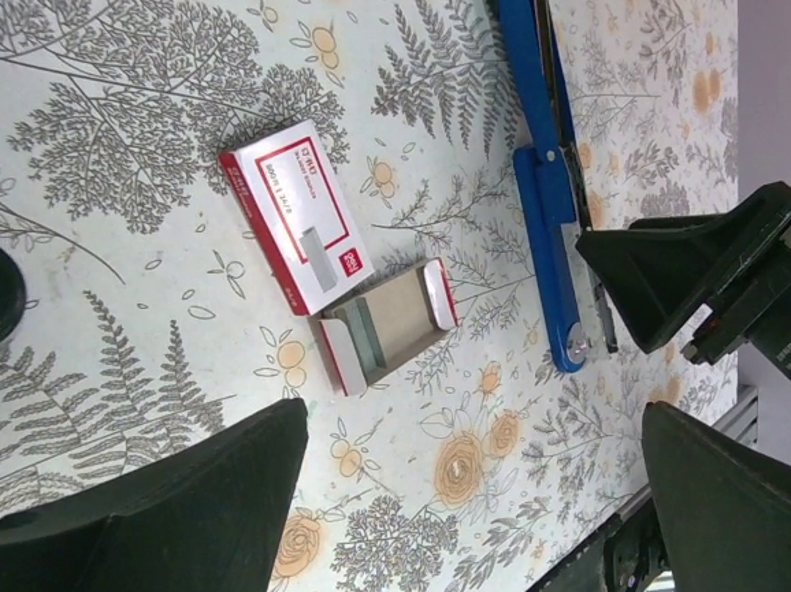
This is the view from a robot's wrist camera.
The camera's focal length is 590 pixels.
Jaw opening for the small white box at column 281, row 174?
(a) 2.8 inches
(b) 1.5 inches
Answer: b
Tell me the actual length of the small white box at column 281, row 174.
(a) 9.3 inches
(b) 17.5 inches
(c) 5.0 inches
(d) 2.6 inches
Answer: d
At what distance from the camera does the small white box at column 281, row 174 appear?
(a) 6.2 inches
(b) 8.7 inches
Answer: b
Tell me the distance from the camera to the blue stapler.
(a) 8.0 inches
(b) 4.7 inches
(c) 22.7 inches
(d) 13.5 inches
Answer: d
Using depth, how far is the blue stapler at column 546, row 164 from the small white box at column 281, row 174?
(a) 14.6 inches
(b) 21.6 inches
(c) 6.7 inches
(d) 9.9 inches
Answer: c
